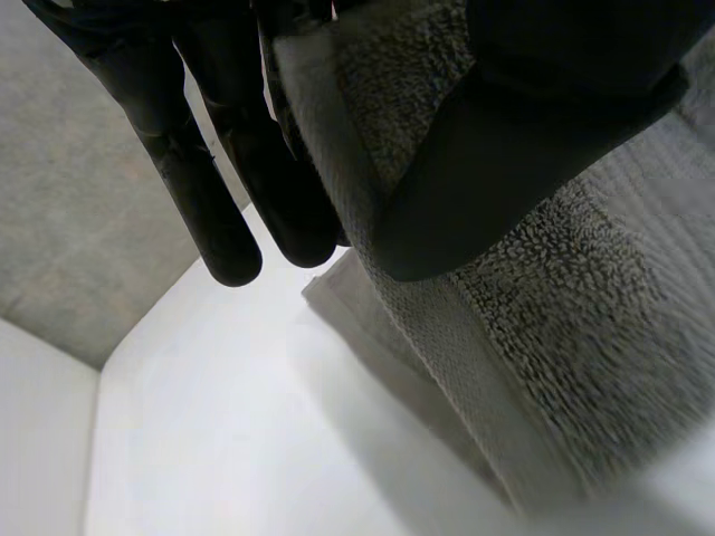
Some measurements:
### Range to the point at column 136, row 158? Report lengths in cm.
59.6

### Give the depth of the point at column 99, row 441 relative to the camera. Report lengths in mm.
465

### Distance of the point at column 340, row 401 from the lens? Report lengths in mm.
261

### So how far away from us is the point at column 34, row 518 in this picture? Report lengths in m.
0.354

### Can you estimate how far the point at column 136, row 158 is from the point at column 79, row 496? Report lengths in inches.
16.3

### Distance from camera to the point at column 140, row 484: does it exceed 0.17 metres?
yes

